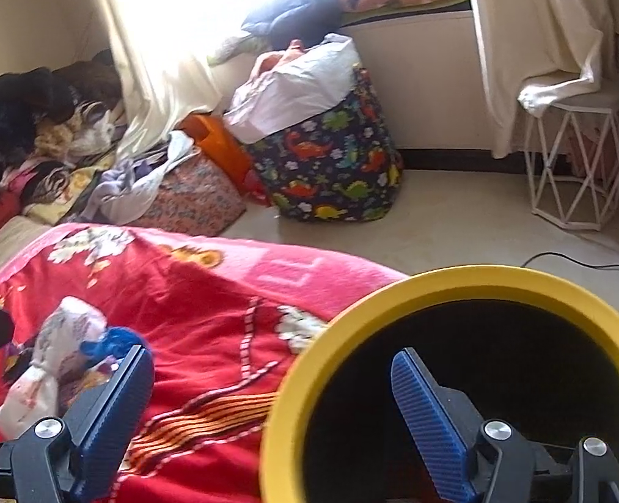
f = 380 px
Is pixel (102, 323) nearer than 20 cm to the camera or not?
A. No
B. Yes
A
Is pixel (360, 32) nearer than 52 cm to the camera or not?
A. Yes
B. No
B
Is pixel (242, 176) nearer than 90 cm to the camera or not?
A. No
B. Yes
A
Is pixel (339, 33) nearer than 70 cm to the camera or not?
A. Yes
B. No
B
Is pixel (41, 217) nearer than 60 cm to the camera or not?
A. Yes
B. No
B
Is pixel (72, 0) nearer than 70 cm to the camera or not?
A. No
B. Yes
A
